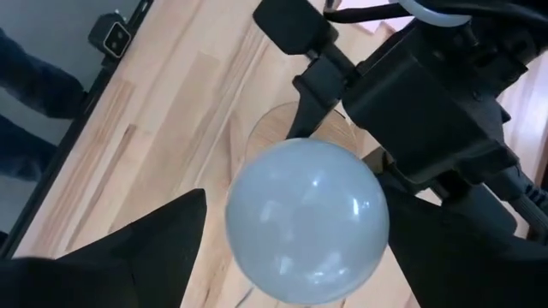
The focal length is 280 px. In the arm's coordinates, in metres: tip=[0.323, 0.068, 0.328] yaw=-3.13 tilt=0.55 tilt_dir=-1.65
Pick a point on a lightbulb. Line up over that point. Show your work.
Lightbulb: pixel (306, 220)
Going straight down, the gripper lands at: (299, 201)
Gap right in the picture ≈ -0.001 m
Gap up in the picture ≈ -0.006 m
Picture right, in the arm's axes = (cos(yaw), sin(yaw)) = (cos(-3.13), sin(-3.13)) = (-1.000, -0.012)
Picture up, in the arm's axes = (-sin(yaw), cos(yaw)) = (0.012, -1.000)
Move = gap right × picture right + gap up × picture up = -0.001 × (-1.000, -0.012) + (-0.006) × (0.012, -1.000) = (0.001, 0.006) m
Target = tip + move = (0.323, 0.068) + (0.001, 0.006) = (0.324, 0.074) m
Distance to move = √(0.001² + 0.006²) = 0.006 m
Already lined up (within 0.02 m)? 0.006 < 0.02, so yes
